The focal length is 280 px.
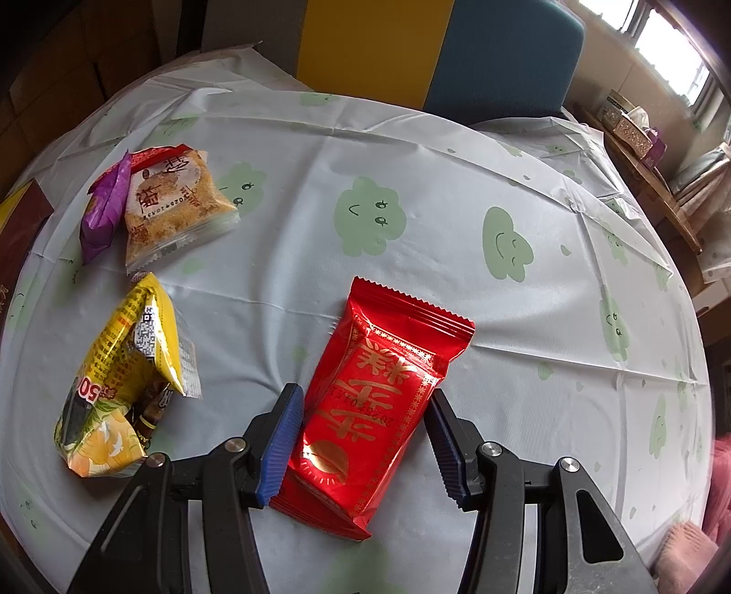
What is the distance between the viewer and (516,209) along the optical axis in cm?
19.2

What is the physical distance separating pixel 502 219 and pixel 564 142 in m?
0.543

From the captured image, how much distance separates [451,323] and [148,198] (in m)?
0.186

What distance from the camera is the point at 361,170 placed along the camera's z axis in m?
0.180

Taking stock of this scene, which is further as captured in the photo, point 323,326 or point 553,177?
point 553,177

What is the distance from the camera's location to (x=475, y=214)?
18.0cm

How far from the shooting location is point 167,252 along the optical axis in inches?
5.03

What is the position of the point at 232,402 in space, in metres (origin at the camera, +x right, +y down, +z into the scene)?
(-0.058, 0.037, 0.111)

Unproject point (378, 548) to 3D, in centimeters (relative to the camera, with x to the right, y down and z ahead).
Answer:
(0.6, 10.0, 9.2)

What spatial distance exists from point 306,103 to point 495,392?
0.294 m

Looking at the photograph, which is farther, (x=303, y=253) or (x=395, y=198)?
(x=395, y=198)

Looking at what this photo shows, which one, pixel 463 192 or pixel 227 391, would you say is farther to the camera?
pixel 463 192

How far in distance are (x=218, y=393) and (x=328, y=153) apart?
178 millimetres

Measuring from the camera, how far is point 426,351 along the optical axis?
122mm

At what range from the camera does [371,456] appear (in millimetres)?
98

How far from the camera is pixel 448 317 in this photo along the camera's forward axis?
0.415 feet

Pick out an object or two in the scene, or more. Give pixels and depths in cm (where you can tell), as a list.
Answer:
- white tablecloth (433, 193): 18.2 cm
- wooden sideboard (658, 193)

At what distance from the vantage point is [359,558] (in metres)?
0.089
